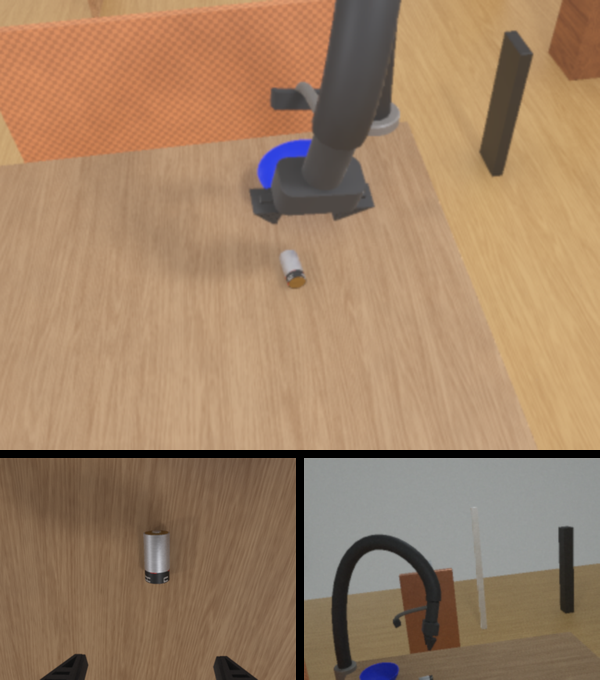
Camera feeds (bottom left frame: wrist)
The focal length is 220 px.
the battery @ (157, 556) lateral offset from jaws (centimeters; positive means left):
-0.5
